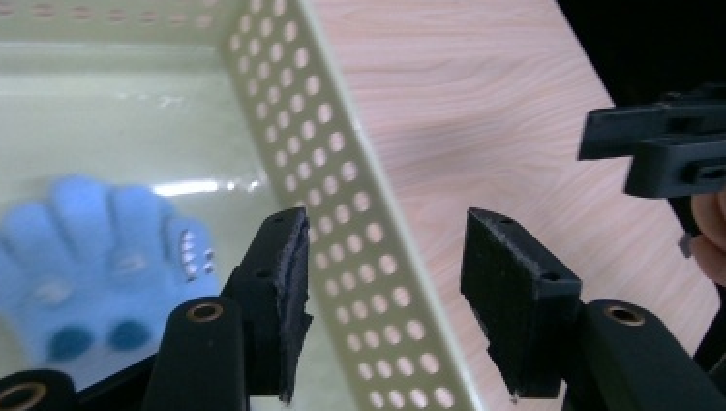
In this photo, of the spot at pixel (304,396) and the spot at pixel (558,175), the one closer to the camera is the spot at pixel (304,396).
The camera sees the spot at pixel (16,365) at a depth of 15.7 centimeters.
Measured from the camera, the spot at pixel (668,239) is 51.8 centimeters away.
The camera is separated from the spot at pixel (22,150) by 18.3 centimeters.
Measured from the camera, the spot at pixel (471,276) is 9.8 centimeters away.
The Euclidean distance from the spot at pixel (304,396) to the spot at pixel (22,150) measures 17.7 centimeters.
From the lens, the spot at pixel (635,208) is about 50.0 centimeters away.
